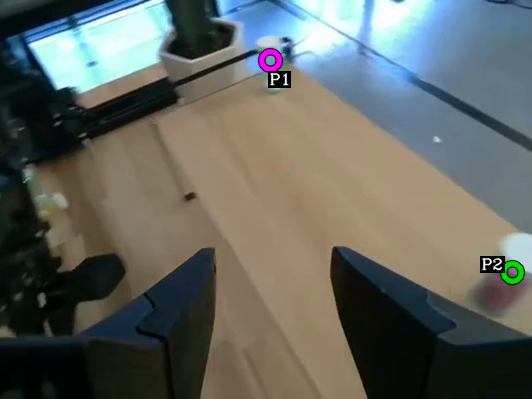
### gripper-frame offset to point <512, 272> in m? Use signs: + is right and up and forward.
[0.138, -0.051, 0.076]

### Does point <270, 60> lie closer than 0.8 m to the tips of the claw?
yep

